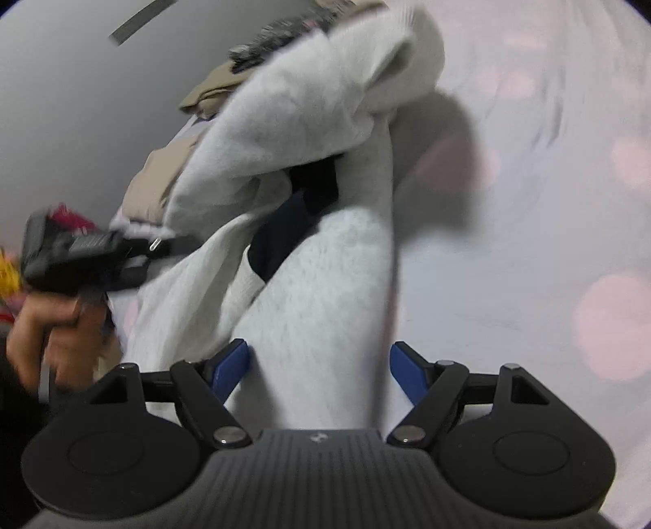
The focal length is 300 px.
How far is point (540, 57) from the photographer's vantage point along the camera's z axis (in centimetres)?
22.9

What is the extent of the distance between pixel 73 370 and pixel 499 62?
1.964 ft

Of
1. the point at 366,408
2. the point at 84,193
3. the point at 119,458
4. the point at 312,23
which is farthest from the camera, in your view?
the point at 84,193

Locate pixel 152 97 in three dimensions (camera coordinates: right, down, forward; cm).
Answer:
(-88.6, -88.8, 120.5)

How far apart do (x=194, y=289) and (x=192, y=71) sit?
165.7 cm

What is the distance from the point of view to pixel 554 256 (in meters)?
0.153

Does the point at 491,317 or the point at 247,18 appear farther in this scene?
the point at 247,18

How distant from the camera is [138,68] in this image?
107.6 cm

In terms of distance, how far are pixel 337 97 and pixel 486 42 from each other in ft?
1.128

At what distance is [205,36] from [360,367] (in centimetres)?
182.9

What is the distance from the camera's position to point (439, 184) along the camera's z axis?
224mm

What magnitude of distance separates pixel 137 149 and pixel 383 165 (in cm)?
157.1

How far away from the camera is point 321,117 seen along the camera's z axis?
158 millimetres

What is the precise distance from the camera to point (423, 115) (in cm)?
27.1

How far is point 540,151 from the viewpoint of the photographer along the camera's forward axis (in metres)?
0.187

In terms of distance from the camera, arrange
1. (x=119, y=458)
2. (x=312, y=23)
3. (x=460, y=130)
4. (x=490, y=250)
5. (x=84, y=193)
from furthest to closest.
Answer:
1. (x=84, y=193)
2. (x=312, y=23)
3. (x=460, y=130)
4. (x=490, y=250)
5. (x=119, y=458)

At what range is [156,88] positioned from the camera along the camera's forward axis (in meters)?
1.197

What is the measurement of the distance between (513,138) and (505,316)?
15.9 cm

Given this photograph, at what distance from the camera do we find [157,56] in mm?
1105

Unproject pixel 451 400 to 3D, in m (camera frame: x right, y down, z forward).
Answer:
(0.033, 0.034, 0.067)

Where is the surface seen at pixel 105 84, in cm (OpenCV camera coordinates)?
(-107.8, -91.4, 99.7)

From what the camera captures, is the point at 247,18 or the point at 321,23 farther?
the point at 247,18

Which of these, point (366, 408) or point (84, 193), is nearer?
point (366, 408)
